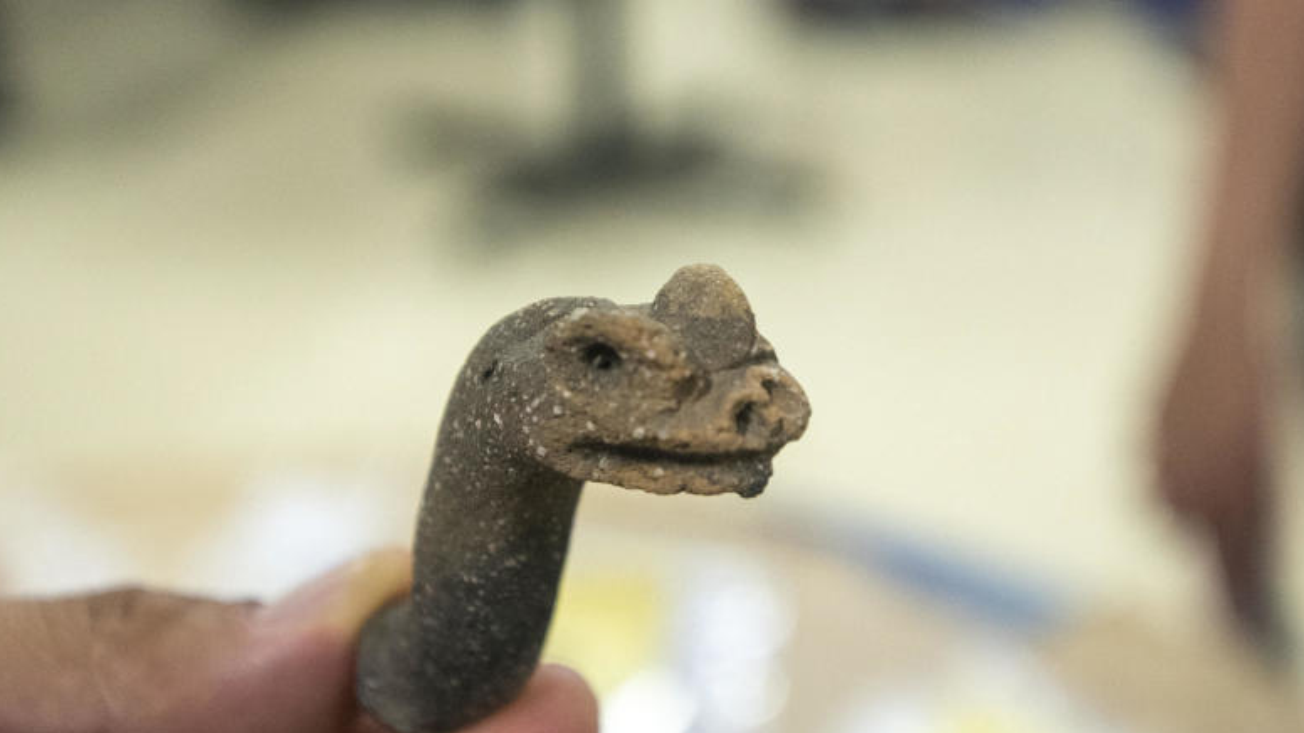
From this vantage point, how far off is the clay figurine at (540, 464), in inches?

7.8 in.

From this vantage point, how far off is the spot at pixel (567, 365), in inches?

7.4 in.

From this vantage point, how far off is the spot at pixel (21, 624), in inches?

9.0 in.

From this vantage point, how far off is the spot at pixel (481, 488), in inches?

8.0 in.

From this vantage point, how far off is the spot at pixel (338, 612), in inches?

9.1 in.

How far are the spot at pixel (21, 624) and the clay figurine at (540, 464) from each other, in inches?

2.4 in.

